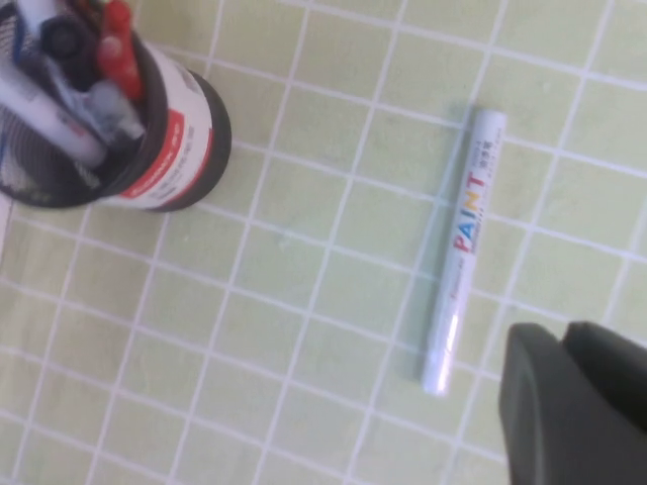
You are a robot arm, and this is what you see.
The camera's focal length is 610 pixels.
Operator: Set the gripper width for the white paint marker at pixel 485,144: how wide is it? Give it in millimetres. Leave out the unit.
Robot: 15
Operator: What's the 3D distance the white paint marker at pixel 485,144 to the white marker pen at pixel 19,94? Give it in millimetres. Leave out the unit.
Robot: 216
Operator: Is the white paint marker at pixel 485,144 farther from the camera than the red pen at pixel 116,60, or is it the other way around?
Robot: white paint marker
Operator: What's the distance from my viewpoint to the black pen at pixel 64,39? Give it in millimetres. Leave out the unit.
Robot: 220
